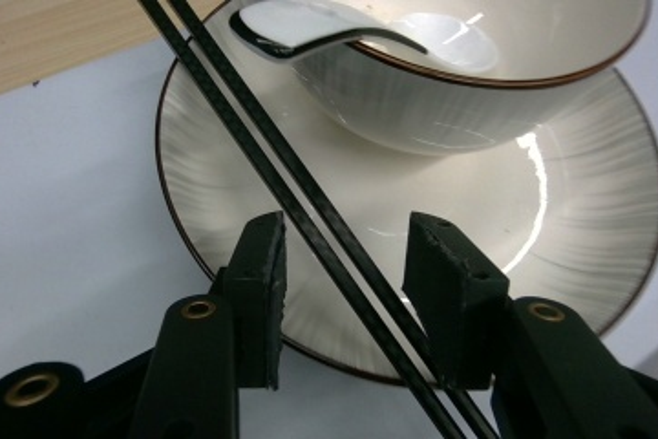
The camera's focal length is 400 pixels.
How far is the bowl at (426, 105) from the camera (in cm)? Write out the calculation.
Actual span ~ 8.2 cm
Edge pixels: (298, 77), (594, 77)
Span in the image = 594 - 298 = 296 px
Depth = focal length * actual span / span in the image = 400 * 8.2 / 296 = 11.1 cm
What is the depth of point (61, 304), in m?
0.143
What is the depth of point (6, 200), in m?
0.157
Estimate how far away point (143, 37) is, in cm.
22.2
